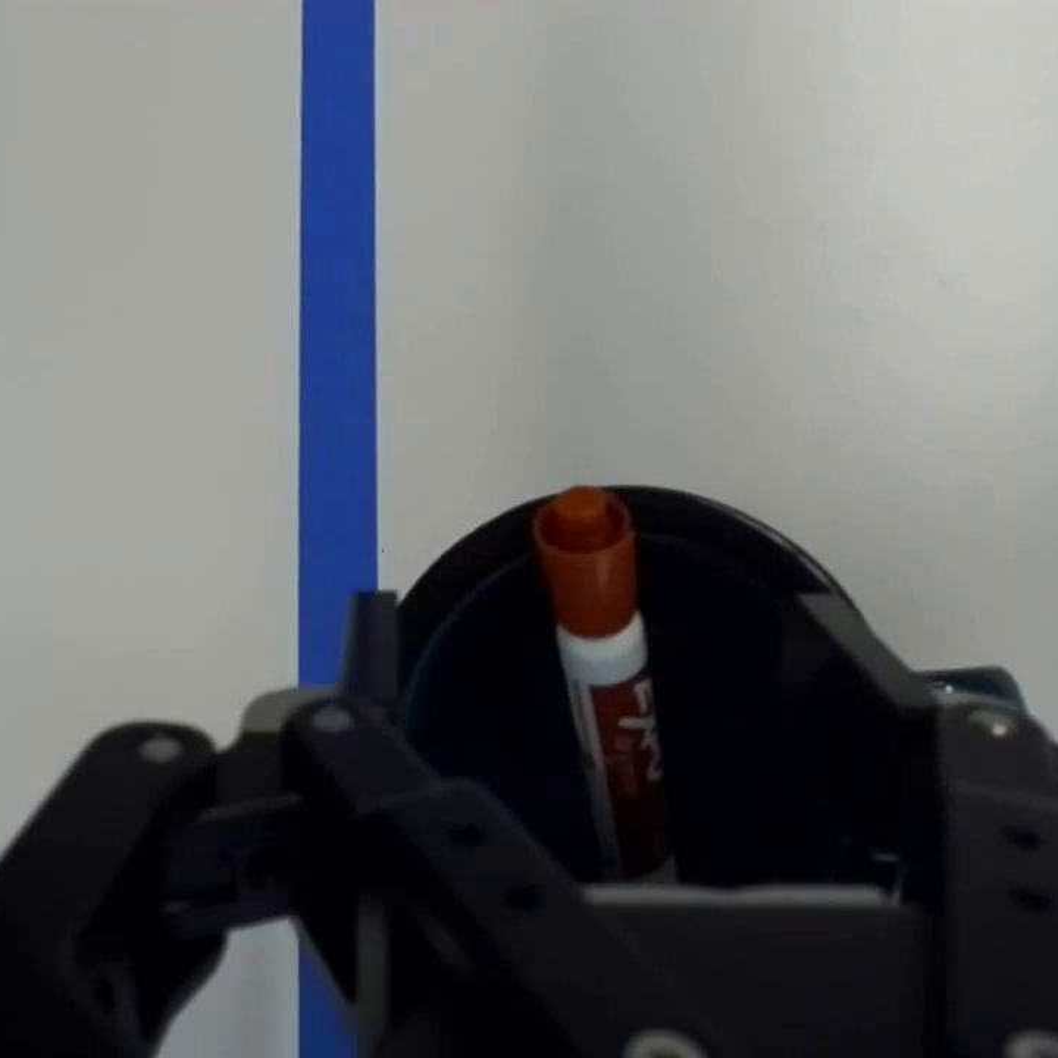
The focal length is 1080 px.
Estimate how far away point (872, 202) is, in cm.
30.0
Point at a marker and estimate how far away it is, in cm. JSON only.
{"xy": [581, 523], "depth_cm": 19.3}
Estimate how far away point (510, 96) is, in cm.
32.8
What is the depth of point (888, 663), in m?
0.139
